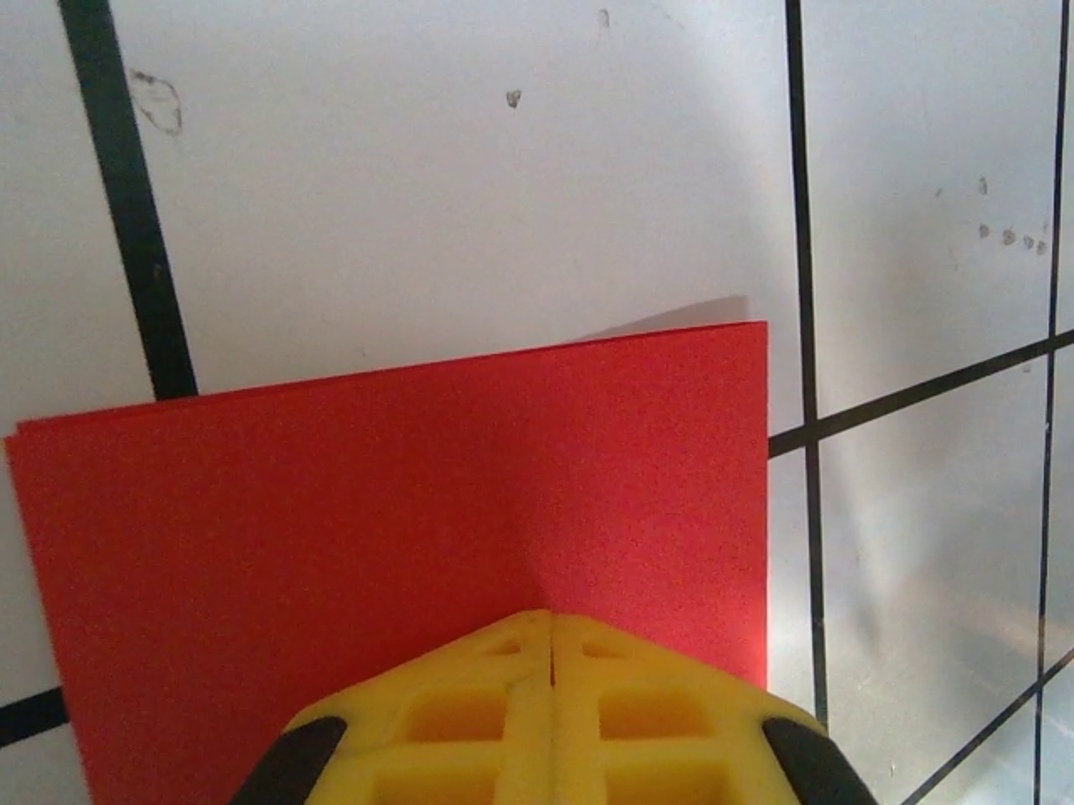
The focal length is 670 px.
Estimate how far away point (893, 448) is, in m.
0.137
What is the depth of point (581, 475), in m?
0.091
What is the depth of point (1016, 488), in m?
0.170
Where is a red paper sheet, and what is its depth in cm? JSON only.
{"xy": [244, 552], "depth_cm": 7.0}
